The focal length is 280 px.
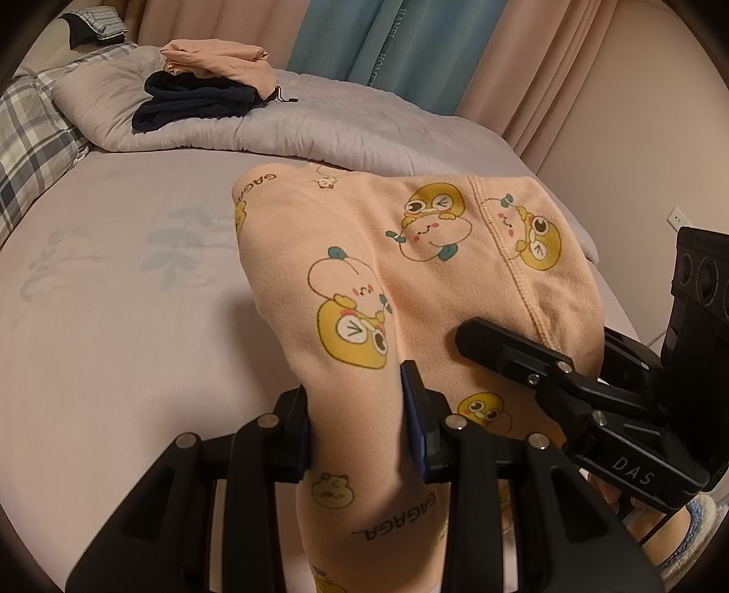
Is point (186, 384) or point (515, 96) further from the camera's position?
point (515, 96)

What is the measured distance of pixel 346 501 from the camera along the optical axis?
0.072 metres

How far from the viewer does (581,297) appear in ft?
0.382

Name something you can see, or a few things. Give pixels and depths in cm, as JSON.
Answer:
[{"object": "grey quilt", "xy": [319, 123], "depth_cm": 47.7}]

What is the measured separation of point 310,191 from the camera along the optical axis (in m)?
0.143

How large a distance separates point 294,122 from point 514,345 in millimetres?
543

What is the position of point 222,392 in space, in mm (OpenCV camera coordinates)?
(-123, 79, 209)

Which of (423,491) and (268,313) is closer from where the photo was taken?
(423,491)

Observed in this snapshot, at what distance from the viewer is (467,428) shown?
0.233ft

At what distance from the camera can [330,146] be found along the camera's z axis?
47.6cm

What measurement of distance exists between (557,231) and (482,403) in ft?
0.341

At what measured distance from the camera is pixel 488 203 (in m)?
0.139

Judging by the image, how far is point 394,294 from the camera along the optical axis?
128 mm

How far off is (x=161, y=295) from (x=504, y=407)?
309 mm

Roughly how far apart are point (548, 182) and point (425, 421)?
6.153 feet

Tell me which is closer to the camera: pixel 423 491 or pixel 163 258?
pixel 423 491

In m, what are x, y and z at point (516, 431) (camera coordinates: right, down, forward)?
(0.074, 0.064, 0.111)

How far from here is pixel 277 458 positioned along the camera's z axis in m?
0.065
